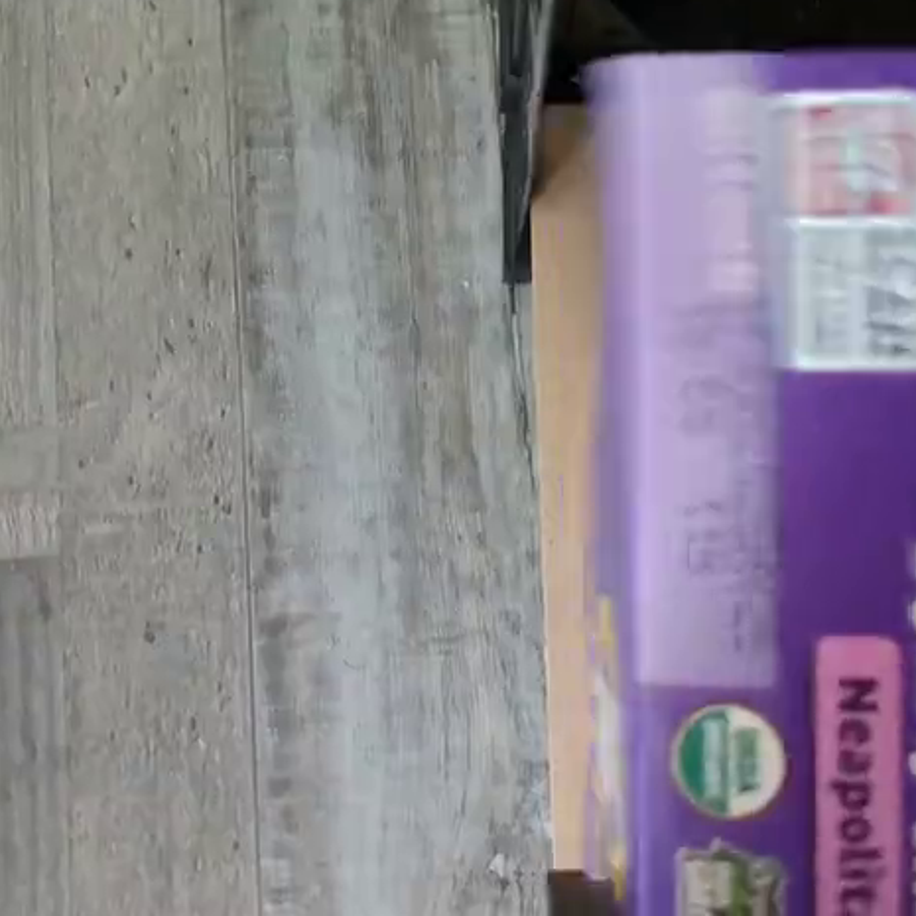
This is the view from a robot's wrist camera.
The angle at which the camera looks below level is 87 degrees.
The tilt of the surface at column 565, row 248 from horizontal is 3 degrees.
